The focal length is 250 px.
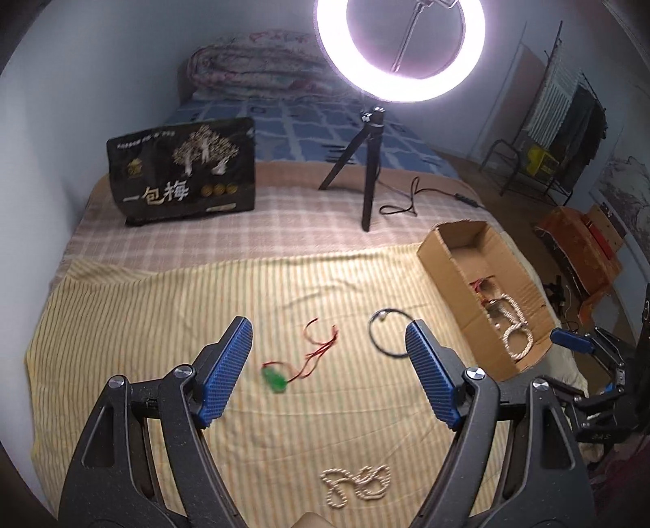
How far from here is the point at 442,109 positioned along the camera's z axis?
152.1 centimetres

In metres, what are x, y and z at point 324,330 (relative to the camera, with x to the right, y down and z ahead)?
(-0.002, 0.086, 0.285)

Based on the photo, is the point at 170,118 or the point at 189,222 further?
the point at 170,118

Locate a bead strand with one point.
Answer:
(357, 487)

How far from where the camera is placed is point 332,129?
2.504 feet

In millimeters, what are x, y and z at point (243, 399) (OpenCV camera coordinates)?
(-84, 144, 213)

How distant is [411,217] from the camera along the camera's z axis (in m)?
0.48

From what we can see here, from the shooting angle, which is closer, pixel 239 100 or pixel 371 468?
pixel 371 468

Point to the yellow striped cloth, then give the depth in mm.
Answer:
(143, 308), 241 mm

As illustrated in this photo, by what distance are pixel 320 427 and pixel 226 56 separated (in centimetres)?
112.2

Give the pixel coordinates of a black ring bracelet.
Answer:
(386, 337)

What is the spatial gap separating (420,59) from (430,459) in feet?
1.68

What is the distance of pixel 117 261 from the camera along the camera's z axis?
0.27 m

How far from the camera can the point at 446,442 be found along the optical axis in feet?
0.69

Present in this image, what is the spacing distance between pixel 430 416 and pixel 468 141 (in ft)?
7.37

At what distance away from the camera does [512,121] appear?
157.6 cm

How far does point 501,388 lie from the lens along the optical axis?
6.1 centimetres

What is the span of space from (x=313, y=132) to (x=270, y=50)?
1.472 feet

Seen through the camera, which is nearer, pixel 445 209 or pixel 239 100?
pixel 445 209

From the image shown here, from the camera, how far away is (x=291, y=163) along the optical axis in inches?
20.15
